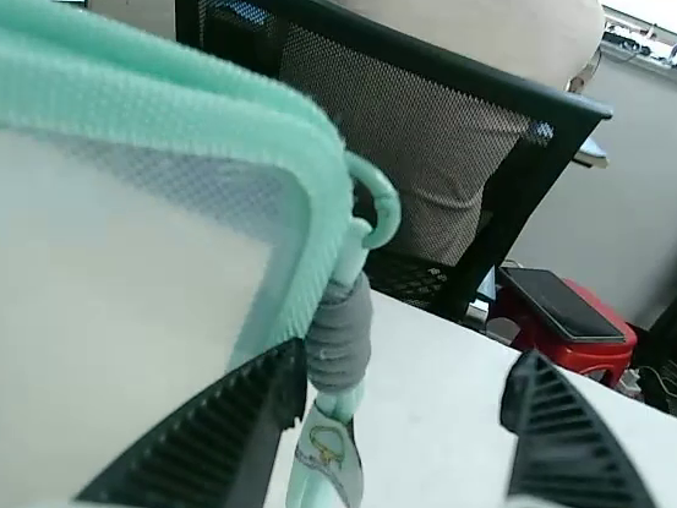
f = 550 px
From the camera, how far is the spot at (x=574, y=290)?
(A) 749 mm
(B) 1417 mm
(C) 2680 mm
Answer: B
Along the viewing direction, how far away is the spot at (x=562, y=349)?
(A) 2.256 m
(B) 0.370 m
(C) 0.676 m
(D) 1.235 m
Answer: D
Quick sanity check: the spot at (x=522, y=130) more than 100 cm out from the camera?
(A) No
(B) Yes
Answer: A
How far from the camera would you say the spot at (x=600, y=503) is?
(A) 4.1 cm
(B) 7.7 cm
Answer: B
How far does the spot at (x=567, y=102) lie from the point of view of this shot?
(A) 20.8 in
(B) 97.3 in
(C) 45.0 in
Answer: A
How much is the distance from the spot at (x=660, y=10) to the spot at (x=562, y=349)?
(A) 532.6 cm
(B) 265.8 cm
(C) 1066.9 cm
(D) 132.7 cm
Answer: D
